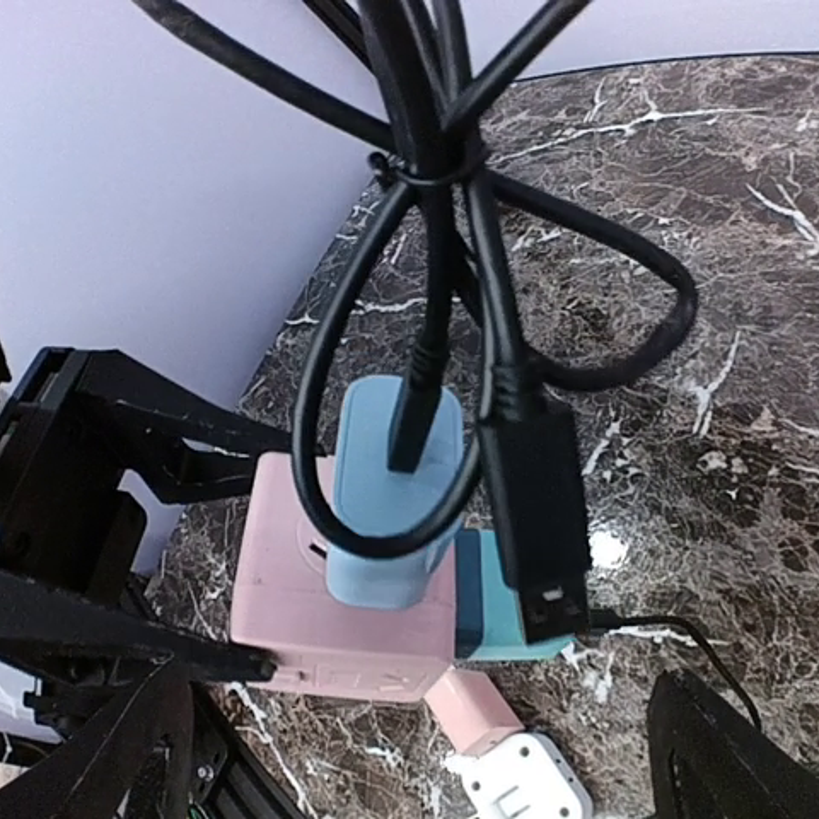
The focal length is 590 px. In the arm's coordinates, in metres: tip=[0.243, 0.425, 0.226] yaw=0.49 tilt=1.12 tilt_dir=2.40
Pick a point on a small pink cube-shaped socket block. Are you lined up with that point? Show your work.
Small pink cube-shaped socket block: pixel (471, 708)
Spot straight below the gripper: (690, 711)
Offset right in the image ≈ -0.102 m
Offset up in the image ≈ 0.013 m
Image right, in the arm's axes = (cos(yaw), sin(yaw)) = (cos(0.49), sin(0.49)) = (0.882, 0.471)
Image up, in the arm's axes = (-sin(yaw), cos(yaw)) = (-0.471, 0.882)
Move = offset right * image right + offset up * image up = -0.102 * (0.882, 0.471) + 0.013 * (-0.471, 0.882) = (-0.096, -0.037) m
Target = tip + move = (0.243, 0.425) + (-0.096, -0.037) = (0.147, 0.388) m
Distance to move = sqrt((-0.096)^2 + (-0.037)^2) = 0.103 m
Lined up (within 0.02 m)? 0.103 >= 0.02, so no
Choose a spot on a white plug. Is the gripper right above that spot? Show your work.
White plug: pixel (519, 780)
Spot straight below the gripper: (690, 711)
Offset right in the image ≈ -0.088 m
Offset up in the image ≈ -0.028 m
Image right, in the arm's axes = (cos(yaw), sin(yaw)) = (cos(0.49), sin(0.49)) = (0.882, 0.471)
Image up, in the arm's axes = (-sin(yaw), cos(yaw)) = (-0.471, 0.882)
Move = offset right * image right + offset up * image up = -0.088 * (0.882, 0.471) + (-0.028) * (-0.471, 0.882) = (-0.064, -0.066) m
Target = tip + move = (0.243, 0.425) + (-0.064, -0.066) = (0.179, 0.359) m
Distance to move = sqrt((-0.064)^2 + (-0.066)^2) = 0.092 m
Lined up (within 0.02 m)? 0.092 >= 0.02, so no
